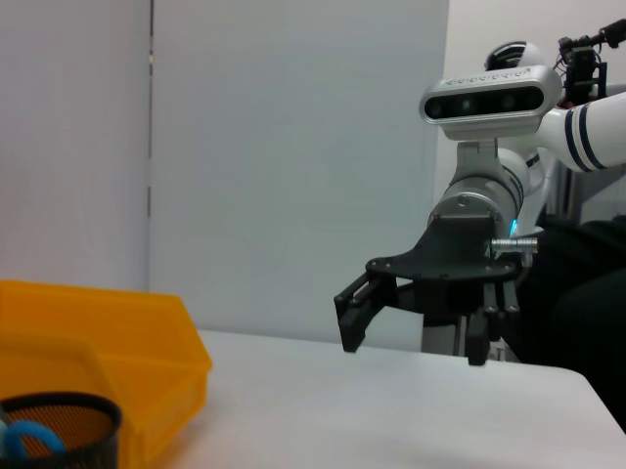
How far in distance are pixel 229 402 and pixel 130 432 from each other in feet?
0.676

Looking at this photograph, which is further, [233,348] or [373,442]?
[233,348]

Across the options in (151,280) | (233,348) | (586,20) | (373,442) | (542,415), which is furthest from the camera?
(586,20)

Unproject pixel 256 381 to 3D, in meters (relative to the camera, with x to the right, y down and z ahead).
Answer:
(-0.055, 0.161, 0.662)

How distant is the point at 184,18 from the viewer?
0.825m

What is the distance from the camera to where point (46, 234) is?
2.113ft

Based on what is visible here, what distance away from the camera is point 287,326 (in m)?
0.842

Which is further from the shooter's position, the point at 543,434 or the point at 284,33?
the point at 284,33

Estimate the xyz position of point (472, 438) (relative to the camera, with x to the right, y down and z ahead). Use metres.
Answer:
(0.151, 0.184, 0.547)

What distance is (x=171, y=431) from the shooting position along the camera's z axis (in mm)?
464

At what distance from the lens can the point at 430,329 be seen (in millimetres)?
2600

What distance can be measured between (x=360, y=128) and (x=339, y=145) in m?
0.035

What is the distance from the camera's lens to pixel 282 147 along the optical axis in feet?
2.673

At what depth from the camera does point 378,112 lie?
77.9cm

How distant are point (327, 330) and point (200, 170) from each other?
28.9 centimetres

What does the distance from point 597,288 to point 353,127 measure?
1.657ft

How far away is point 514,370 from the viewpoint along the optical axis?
73.2cm

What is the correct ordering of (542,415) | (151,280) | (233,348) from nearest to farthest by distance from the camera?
(542,415) → (233,348) → (151,280)

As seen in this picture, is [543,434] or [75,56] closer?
[543,434]

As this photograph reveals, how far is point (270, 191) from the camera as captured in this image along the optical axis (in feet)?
2.709

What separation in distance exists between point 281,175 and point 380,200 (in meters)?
0.142

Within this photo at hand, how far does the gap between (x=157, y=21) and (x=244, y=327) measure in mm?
448

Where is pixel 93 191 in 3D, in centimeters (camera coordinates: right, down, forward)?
(-25.8, -5.5, 72.8)
